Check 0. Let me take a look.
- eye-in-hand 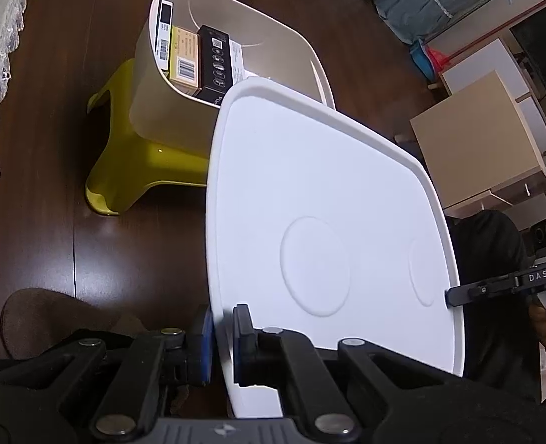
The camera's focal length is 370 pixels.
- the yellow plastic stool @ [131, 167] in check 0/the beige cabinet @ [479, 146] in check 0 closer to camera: the yellow plastic stool
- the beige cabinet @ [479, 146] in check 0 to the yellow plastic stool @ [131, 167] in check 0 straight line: 1035 mm
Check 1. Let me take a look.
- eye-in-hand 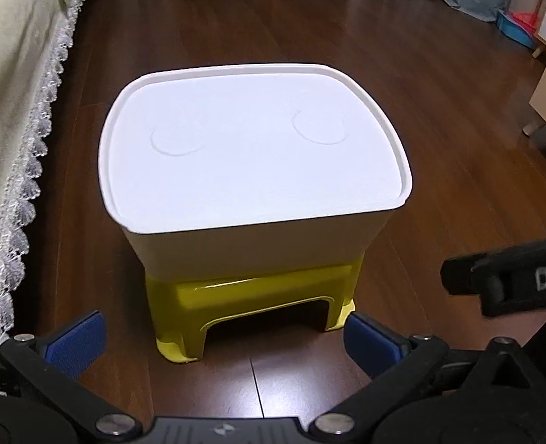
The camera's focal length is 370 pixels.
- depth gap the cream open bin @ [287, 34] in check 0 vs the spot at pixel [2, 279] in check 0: 170 mm
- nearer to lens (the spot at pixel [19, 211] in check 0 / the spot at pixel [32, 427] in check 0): the spot at pixel [32, 427] in check 0
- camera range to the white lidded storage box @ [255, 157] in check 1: 393 mm
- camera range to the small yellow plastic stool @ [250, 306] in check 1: 478 mm
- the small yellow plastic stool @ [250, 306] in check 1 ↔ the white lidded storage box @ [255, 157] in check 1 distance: 198 mm
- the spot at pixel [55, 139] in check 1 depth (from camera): 765 mm
